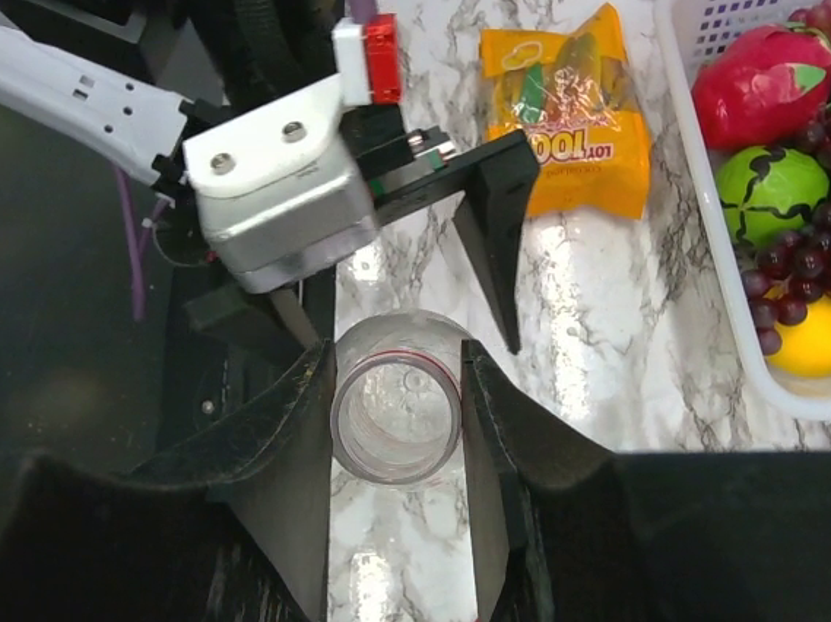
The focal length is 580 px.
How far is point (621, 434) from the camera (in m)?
0.461
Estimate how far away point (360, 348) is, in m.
0.153
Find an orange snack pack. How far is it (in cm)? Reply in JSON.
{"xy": [561, 88], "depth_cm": 47.3}
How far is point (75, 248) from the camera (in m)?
0.583
